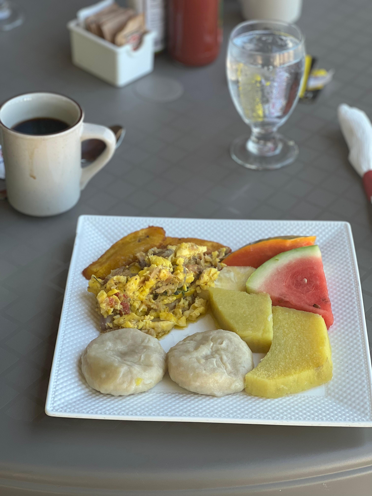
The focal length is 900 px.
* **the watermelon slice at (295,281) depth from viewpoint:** 799 millimetres
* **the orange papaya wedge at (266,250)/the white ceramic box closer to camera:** the orange papaya wedge
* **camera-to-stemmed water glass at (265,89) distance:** 923 millimetres
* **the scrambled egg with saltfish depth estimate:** 784 millimetres
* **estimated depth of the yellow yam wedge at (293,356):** 732 millimetres
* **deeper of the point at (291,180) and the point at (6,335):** the point at (291,180)
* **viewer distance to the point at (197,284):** 797 millimetres
